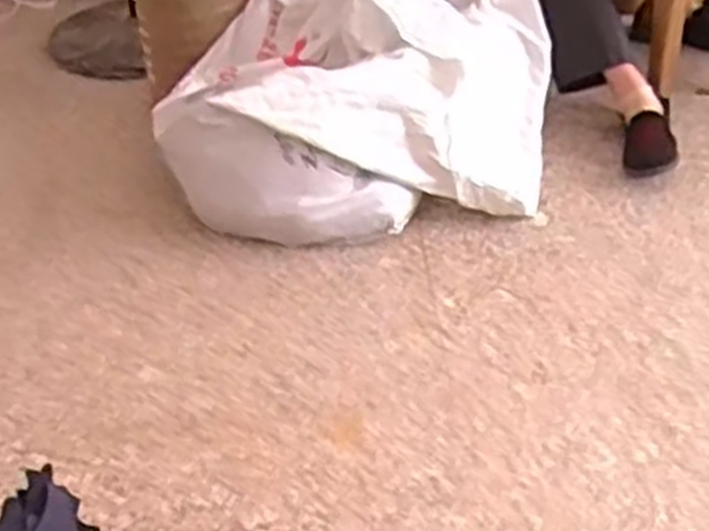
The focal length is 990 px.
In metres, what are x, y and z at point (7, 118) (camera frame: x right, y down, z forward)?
(-0.615, -0.261, 1.734)

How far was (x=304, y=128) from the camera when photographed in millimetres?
1359

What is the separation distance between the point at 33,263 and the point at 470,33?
740 millimetres

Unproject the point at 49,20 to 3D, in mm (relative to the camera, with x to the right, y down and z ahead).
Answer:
(-619, -497, 1986)

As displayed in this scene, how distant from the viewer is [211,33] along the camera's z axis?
167.3cm

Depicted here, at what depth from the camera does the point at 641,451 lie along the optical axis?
1.149m

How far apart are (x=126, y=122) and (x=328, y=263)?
566mm

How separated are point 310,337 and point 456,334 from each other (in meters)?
0.193

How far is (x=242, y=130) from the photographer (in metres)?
1.354

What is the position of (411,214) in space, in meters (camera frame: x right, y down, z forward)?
(0.086, -0.077, 1.496)

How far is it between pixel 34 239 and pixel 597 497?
914mm

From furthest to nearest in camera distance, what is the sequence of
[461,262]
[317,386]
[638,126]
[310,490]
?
1. [638,126]
2. [461,262]
3. [317,386]
4. [310,490]

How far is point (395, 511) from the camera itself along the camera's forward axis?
3.571ft

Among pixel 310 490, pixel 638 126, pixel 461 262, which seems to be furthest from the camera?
pixel 638 126

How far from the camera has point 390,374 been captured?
126.0cm

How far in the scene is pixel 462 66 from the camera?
145.2 centimetres

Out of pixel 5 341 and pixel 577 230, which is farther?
pixel 577 230

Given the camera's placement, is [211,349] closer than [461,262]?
Yes

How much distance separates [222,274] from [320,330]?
0.188m

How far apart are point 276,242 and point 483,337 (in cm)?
34.6

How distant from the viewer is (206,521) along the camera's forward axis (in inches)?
42.51

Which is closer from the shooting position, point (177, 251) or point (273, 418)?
point (273, 418)

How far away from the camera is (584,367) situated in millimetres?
1258
